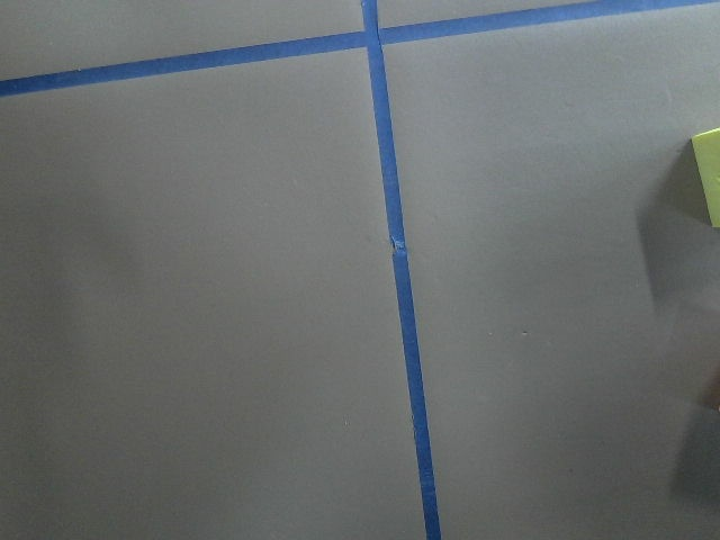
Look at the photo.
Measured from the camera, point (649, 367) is 35.6 cm away.
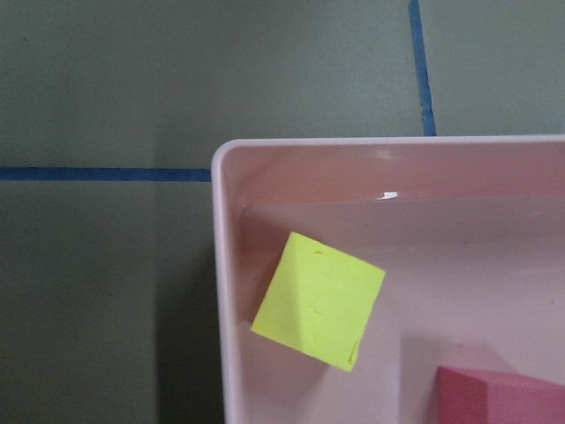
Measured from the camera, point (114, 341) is 28.1 cm away.
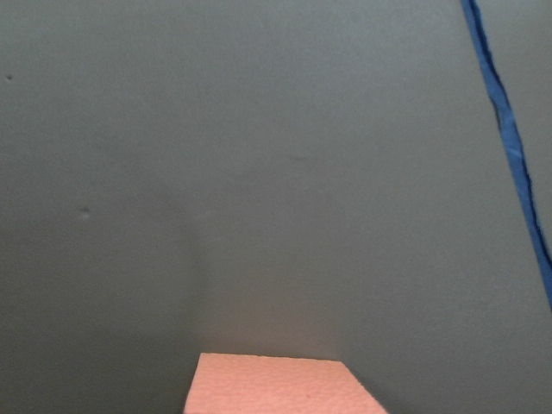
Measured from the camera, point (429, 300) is 18.8 cm away.
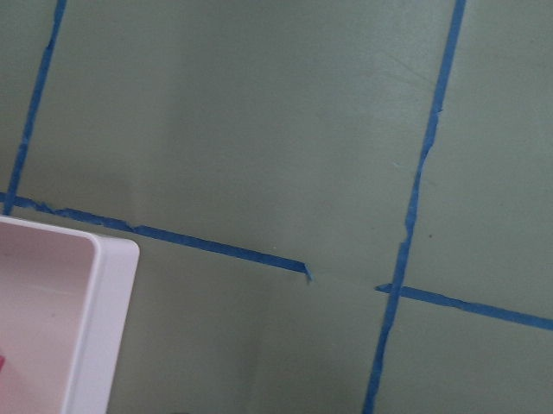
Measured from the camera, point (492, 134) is 38.9 cm away.
